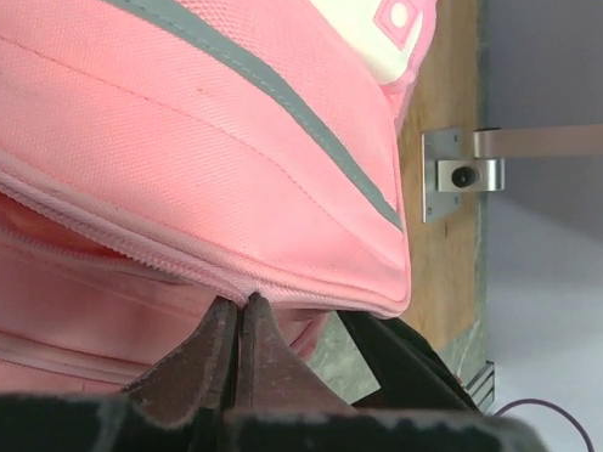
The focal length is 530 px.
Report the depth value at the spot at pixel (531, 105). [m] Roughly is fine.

~0.74 m

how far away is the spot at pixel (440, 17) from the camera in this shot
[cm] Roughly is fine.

~59 cm

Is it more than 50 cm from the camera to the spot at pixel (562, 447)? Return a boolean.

True

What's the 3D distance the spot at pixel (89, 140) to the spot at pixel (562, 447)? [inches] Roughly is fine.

~36 in

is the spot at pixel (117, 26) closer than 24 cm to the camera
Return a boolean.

True

